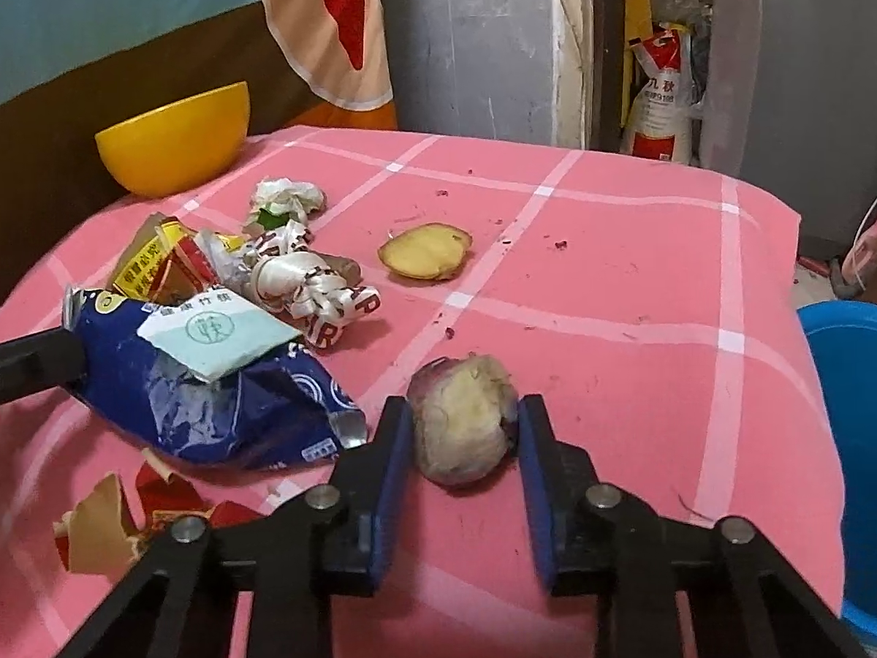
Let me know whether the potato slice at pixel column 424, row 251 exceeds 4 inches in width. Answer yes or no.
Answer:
no
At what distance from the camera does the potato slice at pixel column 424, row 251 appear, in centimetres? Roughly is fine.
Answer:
The depth of the potato slice at pixel column 424, row 251 is 19 centimetres.
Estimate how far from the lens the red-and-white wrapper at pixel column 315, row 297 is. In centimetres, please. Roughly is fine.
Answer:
The range from the camera to the red-and-white wrapper at pixel column 315, row 297 is 15 centimetres.
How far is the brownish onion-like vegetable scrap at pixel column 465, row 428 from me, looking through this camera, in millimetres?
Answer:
Relative to the camera, the brownish onion-like vegetable scrap at pixel column 465, row 428 sits at a depth of 108 millimetres.
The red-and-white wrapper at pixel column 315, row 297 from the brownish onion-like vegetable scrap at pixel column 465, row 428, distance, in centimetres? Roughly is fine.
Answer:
The segment joining the red-and-white wrapper at pixel column 315, row 297 and the brownish onion-like vegetable scrap at pixel column 465, row 428 has a length of 8 centimetres.
